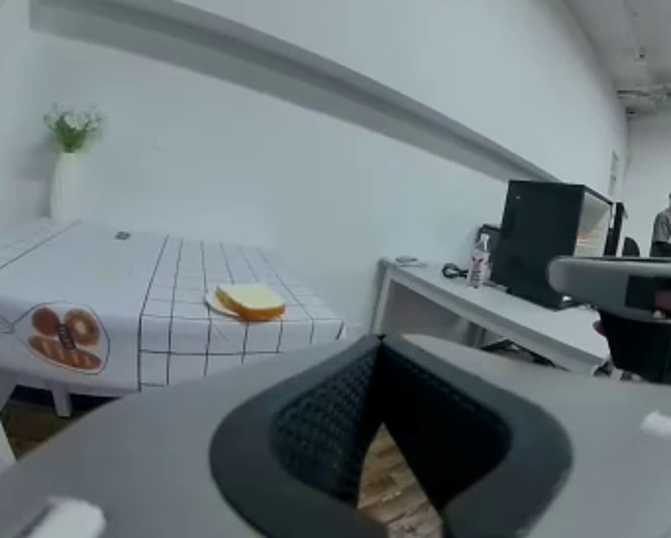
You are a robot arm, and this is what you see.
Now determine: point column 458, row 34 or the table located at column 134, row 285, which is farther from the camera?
Point column 458, row 34.
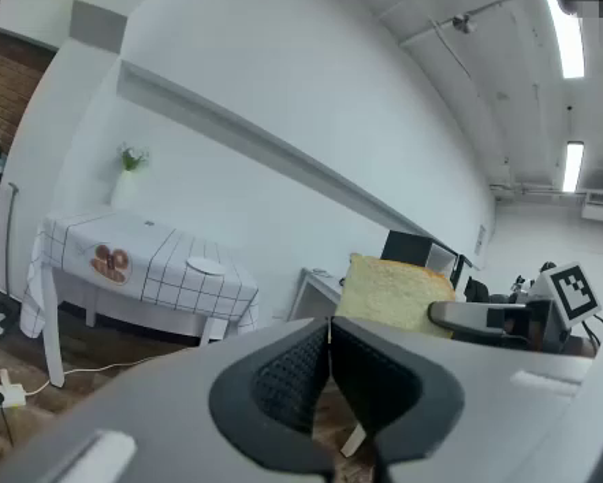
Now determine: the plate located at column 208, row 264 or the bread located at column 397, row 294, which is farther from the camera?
The plate.
